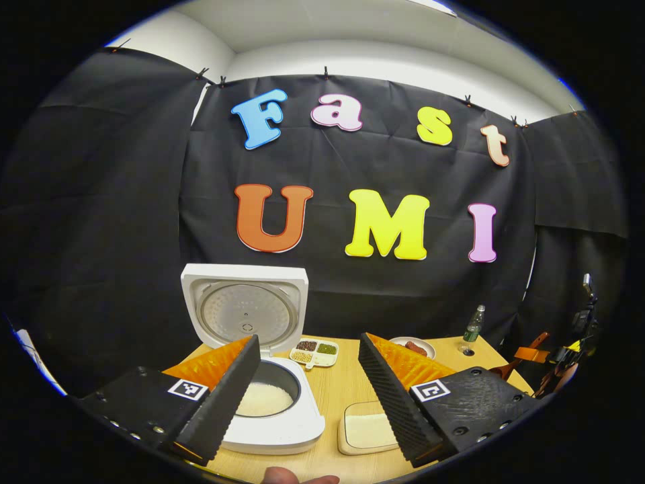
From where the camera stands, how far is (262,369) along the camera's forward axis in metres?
0.392

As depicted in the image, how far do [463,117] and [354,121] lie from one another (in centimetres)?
57.9

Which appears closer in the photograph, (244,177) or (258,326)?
(258,326)

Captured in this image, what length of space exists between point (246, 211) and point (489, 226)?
1.056m

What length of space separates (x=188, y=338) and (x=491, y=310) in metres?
1.416

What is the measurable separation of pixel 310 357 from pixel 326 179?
73.1cm

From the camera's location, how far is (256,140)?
79.4 centimetres

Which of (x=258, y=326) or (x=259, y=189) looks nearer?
(x=258, y=326)

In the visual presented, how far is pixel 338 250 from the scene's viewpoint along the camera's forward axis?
832 millimetres

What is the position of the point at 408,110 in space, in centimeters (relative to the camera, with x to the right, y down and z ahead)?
(39.5, -67.8, 74.4)

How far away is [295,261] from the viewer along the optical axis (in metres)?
0.836

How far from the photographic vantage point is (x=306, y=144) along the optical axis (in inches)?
31.31

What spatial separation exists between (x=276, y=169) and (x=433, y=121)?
75.5cm

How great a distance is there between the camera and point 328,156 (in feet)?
2.627

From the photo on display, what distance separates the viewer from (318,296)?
834 mm

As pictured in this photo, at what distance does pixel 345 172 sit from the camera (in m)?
0.807

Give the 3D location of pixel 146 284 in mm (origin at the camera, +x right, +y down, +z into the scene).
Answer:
(-675, 184, 604)

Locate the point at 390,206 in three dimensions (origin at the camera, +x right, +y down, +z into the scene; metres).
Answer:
(0.271, -0.159, 0.811)

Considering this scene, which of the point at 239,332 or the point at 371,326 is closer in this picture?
the point at 239,332

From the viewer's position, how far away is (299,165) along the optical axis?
80.8cm

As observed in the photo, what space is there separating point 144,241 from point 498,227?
1.466 metres
